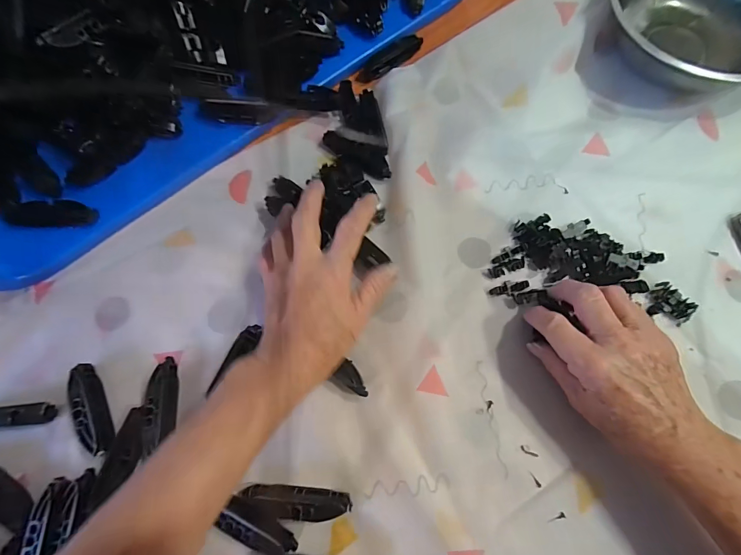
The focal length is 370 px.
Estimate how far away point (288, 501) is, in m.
0.282
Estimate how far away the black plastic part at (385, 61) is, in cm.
42.3
